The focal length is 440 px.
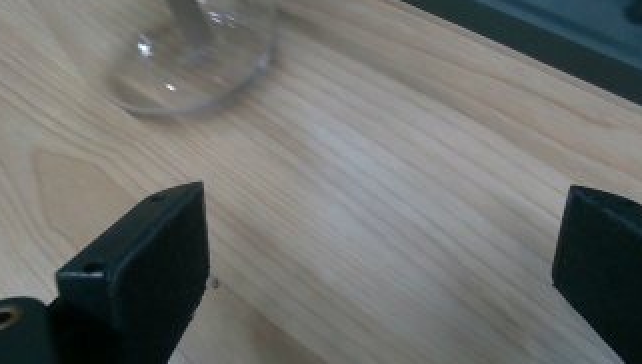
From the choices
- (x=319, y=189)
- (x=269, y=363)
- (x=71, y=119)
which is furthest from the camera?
(x=71, y=119)

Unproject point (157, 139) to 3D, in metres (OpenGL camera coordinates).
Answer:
(-0.057, 0.015, -0.154)

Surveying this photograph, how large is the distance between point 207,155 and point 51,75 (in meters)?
0.081

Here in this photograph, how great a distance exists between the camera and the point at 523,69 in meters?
0.159

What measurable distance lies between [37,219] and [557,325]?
0.156 metres

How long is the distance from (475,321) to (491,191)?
41 millimetres

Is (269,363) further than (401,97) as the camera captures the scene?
No

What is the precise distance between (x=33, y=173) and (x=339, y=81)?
11.1 centimetres

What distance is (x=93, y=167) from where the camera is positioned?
149 mm

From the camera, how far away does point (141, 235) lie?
7.1cm

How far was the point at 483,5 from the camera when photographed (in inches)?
6.35

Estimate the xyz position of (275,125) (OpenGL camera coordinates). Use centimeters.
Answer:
(-1.6, 2.0, -15.3)

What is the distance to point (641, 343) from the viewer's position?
69mm

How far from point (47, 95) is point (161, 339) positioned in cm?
13.7

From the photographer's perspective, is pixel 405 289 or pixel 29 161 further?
pixel 29 161

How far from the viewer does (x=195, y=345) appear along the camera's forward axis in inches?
4.51

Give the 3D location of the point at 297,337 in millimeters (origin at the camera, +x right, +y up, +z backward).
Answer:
(-6, -41, -114)

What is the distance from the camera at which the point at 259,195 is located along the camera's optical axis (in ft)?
0.454

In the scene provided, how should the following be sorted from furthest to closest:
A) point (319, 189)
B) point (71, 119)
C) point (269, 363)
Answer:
1. point (71, 119)
2. point (319, 189)
3. point (269, 363)

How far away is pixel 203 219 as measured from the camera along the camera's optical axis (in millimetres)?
90

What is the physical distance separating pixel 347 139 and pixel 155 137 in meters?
0.067

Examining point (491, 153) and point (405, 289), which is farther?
point (491, 153)

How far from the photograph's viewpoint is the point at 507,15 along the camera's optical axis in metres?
0.158
